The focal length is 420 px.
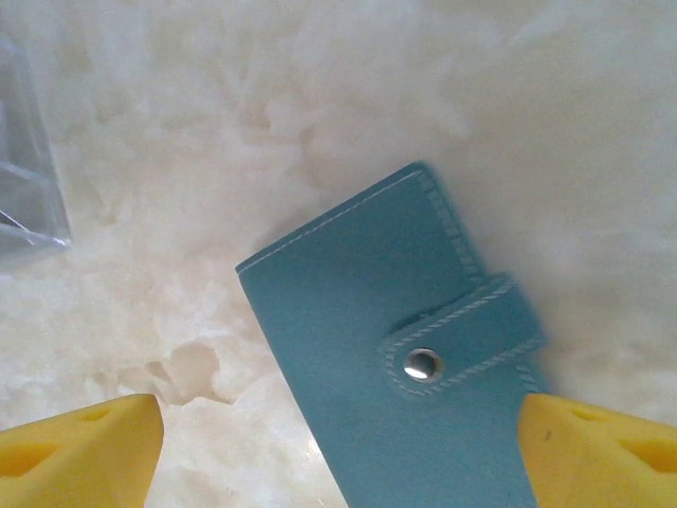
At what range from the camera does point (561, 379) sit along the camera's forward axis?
0.409 feet

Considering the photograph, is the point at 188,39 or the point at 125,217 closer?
the point at 188,39

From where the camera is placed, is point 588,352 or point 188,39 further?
point 188,39

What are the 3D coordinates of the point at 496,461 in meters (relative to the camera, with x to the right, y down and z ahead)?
(0.045, 0.058, 0.118)

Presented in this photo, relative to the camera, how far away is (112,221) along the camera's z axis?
184 mm

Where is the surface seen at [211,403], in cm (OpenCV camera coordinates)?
(-5.4, 6.1, 17.4)

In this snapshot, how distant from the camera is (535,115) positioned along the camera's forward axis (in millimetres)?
120

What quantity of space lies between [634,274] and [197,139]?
15.5 cm

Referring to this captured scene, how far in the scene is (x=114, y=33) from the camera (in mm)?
172

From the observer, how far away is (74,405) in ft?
0.673

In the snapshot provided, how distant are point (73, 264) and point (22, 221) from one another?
1.12 inches

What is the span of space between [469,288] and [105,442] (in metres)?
0.092

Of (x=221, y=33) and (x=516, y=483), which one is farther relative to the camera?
(x=221, y=33)

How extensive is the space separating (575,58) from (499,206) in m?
0.045

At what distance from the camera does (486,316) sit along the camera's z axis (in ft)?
0.372

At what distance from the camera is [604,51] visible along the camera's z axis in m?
0.112

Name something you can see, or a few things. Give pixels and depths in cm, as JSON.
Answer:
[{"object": "metal snap", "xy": [422, 364], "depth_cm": 12.0}]

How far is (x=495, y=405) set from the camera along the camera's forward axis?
0.116 meters
